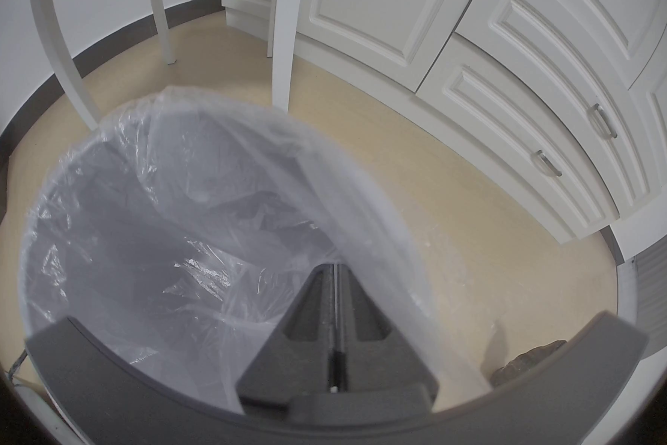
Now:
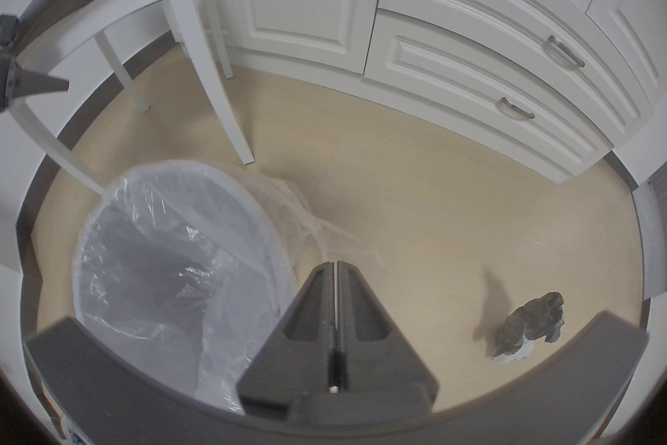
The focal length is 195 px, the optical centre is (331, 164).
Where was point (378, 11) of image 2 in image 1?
[453, 34]
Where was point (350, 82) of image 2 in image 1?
[398, 97]
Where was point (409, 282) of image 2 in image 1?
[429, 317]
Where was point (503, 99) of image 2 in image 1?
[539, 151]
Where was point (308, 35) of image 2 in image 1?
[371, 37]
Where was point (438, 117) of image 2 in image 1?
[473, 154]
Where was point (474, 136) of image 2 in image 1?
[500, 181]
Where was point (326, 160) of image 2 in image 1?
[363, 169]
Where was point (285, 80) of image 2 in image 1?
[329, 76]
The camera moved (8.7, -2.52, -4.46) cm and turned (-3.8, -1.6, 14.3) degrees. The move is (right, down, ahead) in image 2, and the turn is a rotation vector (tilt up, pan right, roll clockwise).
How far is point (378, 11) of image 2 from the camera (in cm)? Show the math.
In image 1: (453, 34)
Lens distortion: too large to triangulate
Estimated depth ≈ 33.7 cm
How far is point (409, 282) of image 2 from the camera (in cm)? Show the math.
In image 1: (429, 317)
Lens distortion: too large to triangulate
Estimated depth ≈ 31.5 cm
